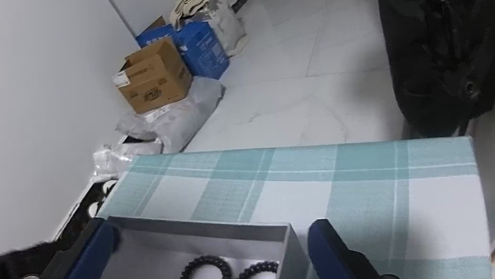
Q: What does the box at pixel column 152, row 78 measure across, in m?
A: about 0.294 meters
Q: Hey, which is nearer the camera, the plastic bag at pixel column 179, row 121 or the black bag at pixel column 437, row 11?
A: the black bag
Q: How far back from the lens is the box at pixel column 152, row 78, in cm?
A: about 113.8 centimeters
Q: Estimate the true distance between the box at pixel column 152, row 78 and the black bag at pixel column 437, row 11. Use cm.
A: about 104.6 centimeters
